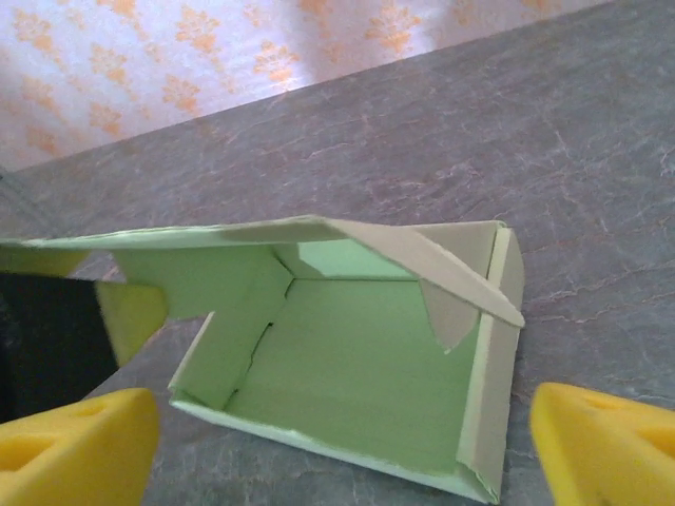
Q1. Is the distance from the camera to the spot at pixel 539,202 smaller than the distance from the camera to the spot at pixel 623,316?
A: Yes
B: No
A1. B

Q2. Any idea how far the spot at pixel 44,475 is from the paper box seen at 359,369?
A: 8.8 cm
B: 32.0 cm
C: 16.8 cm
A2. C

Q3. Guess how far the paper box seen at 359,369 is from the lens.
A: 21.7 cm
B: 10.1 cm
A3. A

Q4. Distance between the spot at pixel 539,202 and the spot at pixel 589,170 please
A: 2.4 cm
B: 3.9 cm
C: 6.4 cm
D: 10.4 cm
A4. B

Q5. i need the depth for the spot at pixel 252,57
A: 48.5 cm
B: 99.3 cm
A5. A

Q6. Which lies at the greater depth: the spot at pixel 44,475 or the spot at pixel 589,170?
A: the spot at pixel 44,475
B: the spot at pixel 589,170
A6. B

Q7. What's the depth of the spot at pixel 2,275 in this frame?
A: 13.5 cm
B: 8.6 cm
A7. A

